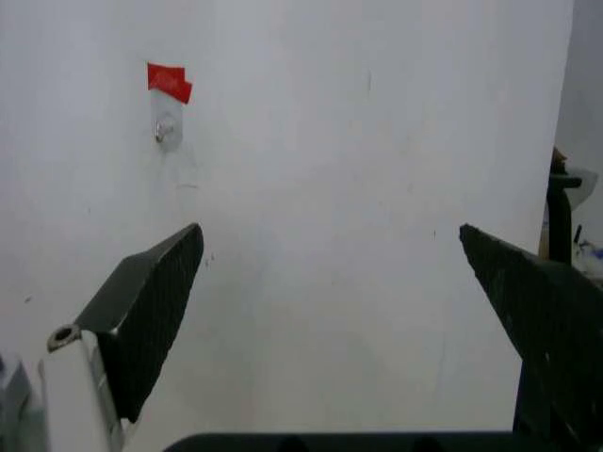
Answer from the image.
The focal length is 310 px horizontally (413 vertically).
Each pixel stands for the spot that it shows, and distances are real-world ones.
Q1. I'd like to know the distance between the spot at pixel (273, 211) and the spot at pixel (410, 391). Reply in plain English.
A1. Somewhere around 29.1 cm.

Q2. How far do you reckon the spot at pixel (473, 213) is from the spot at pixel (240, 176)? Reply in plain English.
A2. Approximately 32.5 cm.

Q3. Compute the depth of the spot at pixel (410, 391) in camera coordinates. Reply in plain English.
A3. It's about 46.2 cm away.

